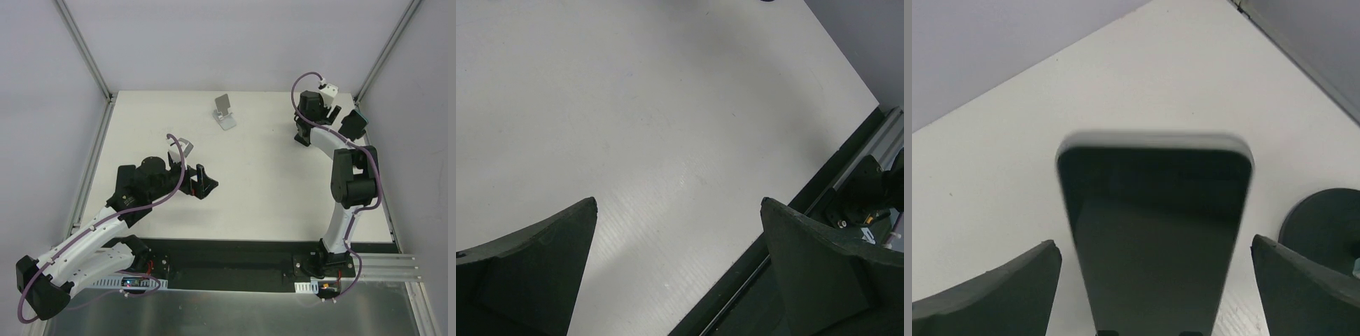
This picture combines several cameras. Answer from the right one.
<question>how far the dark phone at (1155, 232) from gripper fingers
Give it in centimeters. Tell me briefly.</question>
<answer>The gap between the jaw tips and the dark phone at (1155, 232) is about 2 centimetres.</answer>
